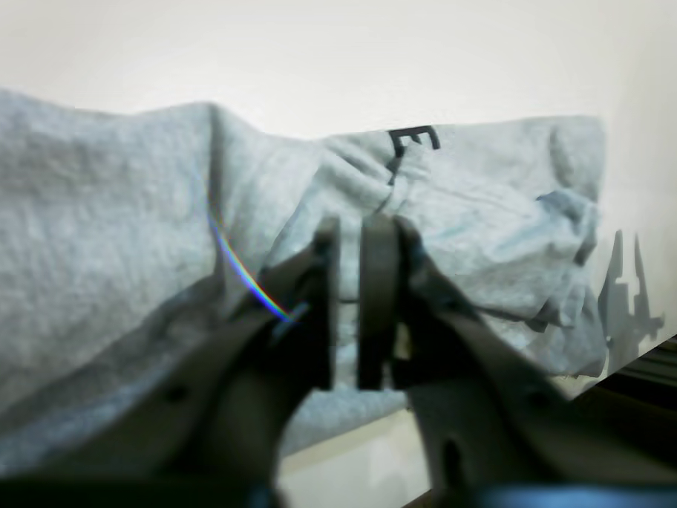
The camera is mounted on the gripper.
nearer the camera? the point at [122, 142] or the point at [436, 259]
The point at [122, 142].
Is the point at [44, 284] less than 9 centimetres out from the lens? (Y/N)
N.
the point at [583, 282] or the point at [110, 291] nearer to camera
The point at [110, 291].
how far away is the point at [43, 264] from the camera in this shot
Answer in cm.
16 centimetres.
What's the as-the-crow-flies distance from the point at [110, 291] to the point at [44, 284]? Answer in cm.
2 centimetres.
